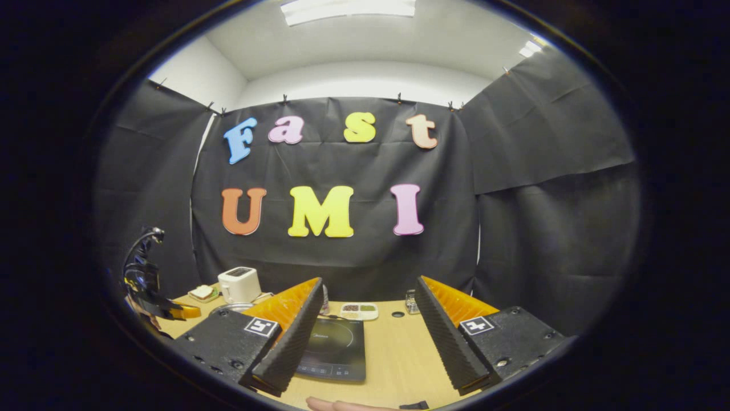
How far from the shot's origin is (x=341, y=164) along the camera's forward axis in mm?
1053

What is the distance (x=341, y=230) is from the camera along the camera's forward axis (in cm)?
99.5

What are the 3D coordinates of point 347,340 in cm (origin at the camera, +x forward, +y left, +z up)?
(42.6, 6.1, -45.7)

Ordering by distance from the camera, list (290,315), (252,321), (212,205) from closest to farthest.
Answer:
(252,321) < (290,315) < (212,205)

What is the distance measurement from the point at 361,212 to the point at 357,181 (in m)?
0.206

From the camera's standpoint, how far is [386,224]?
3.281 ft

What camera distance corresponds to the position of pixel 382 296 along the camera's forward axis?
94.5cm

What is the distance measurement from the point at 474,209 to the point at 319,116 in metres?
1.226

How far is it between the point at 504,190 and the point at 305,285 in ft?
3.271

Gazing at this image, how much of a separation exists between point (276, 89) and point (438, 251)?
6.491ft

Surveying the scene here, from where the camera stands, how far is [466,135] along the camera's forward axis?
1029mm

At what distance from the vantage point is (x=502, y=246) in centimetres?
73.8

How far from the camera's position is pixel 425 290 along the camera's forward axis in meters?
0.123

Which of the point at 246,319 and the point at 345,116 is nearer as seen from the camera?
the point at 246,319

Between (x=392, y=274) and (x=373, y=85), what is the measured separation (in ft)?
5.346

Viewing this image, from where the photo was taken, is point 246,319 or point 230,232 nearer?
point 246,319

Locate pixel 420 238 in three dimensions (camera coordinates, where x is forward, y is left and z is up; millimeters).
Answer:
(989, -299, -184)

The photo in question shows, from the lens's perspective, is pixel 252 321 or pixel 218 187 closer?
pixel 252 321

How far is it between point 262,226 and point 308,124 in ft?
2.642

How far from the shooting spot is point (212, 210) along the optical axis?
891 mm

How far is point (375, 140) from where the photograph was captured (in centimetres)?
109.3

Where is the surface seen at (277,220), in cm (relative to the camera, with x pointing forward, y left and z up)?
(96.0, 51.0, -6.5)

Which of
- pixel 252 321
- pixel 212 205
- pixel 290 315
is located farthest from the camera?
pixel 212 205
